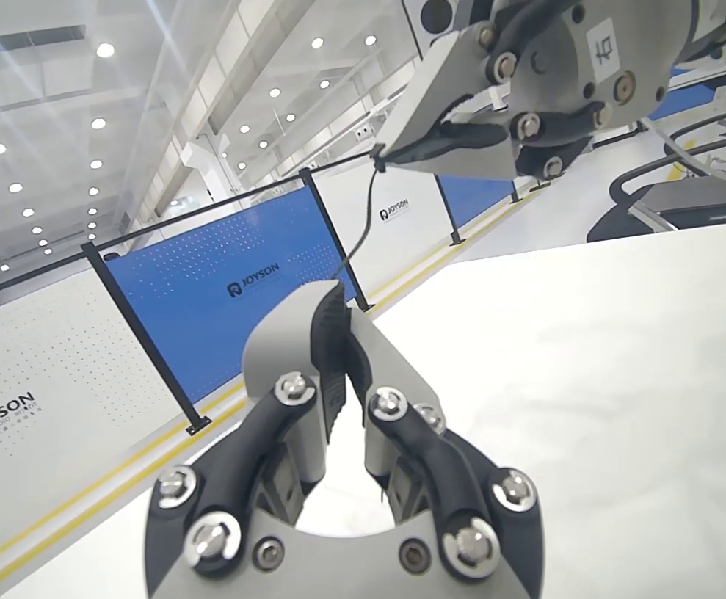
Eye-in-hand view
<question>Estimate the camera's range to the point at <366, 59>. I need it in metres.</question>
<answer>5.571 m</answer>
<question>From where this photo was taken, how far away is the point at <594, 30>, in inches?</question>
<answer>4.8 in</answer>
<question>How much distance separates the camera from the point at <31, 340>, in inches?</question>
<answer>58.9 in</answer>
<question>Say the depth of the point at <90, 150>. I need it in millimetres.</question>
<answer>4872 mm</answer>
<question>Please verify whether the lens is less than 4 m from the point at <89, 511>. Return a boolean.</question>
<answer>True</answer>
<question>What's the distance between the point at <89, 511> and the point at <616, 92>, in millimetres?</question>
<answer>2301 mm</answer>
